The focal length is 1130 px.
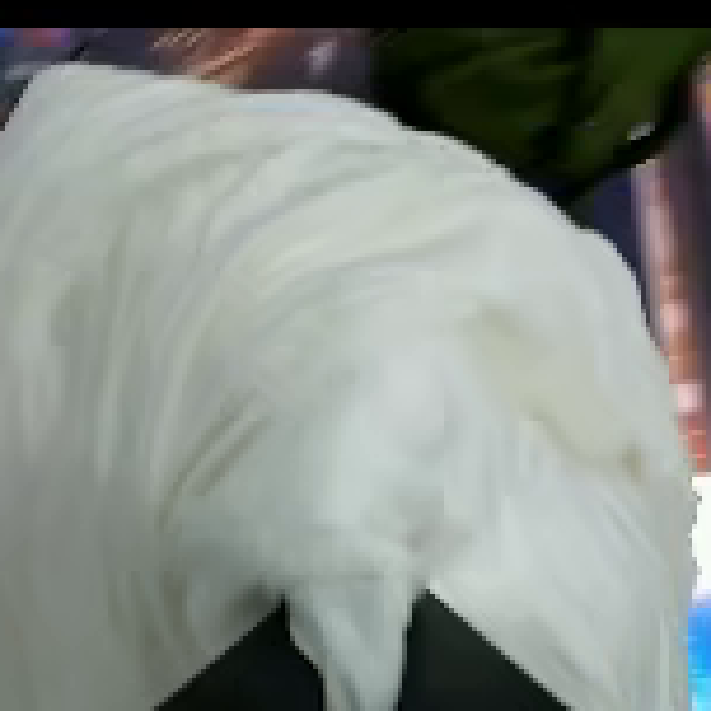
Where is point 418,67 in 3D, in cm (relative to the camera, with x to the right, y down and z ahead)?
(3.9, -17.7, 70.7)

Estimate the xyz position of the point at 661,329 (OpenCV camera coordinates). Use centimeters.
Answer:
(19.2, -1.6, 71.1)

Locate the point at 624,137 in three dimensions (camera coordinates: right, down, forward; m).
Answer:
(0.168, -0.136, 0.717)

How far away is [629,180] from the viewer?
77.3 centimetres

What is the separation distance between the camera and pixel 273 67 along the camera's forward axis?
769 millimetres

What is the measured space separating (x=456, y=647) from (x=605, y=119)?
584 millimetres

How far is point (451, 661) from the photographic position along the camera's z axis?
138 mm

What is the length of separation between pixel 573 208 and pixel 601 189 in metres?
0.024

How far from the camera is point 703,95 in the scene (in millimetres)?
805

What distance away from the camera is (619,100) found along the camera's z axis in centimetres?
68.2

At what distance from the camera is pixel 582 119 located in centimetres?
67.3

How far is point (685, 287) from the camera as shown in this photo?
2.383ft

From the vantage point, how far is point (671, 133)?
78.5 centimetres

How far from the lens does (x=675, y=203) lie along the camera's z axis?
2.494 ft
